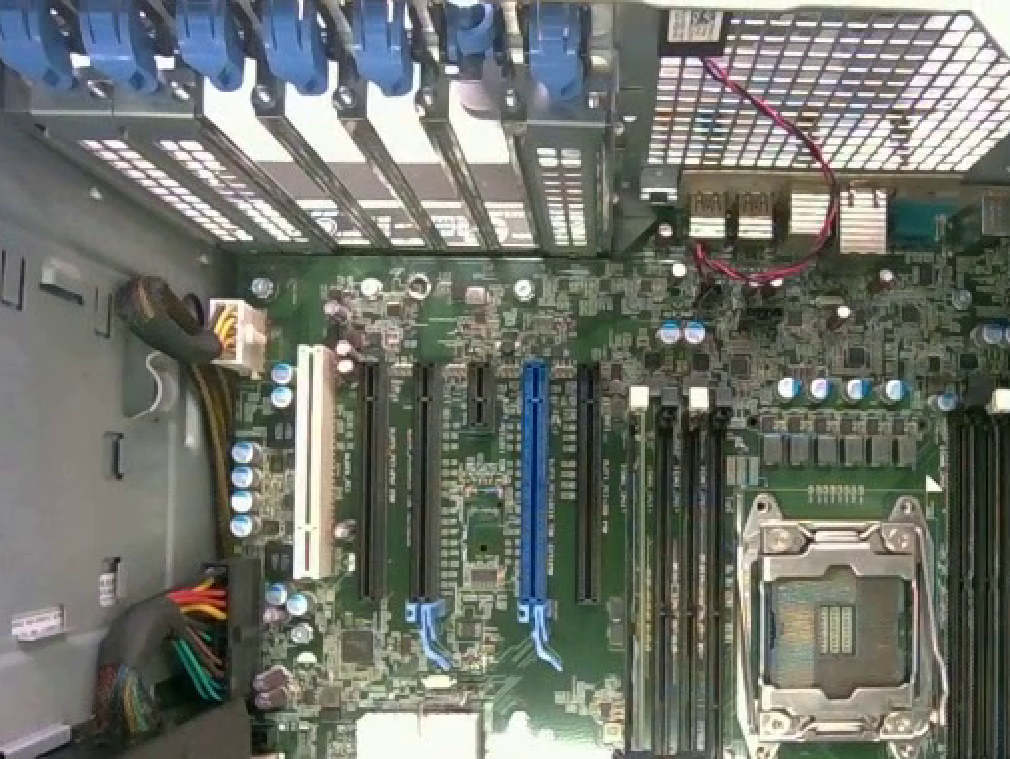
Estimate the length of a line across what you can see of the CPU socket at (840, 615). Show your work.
Physical size: about 8.3 cm
Opposite edges: (839, 523), (842, 740)
Size in the image = sqrt((842 - 839)^2 + (740 - 523)^2) = 217 px
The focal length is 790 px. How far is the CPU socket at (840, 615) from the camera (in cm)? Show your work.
Distance = focal length * physical size / size in the image = 790 * 8.3 / 217 = 30.2 cm
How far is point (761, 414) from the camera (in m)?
0.304
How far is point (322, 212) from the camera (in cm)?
26.2
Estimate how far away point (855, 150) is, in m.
0.255
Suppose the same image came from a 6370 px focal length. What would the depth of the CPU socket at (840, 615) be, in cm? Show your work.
Distance = focal length * physical size / size in the image = 6370 * 8.3 / 217 = 243.6 cm
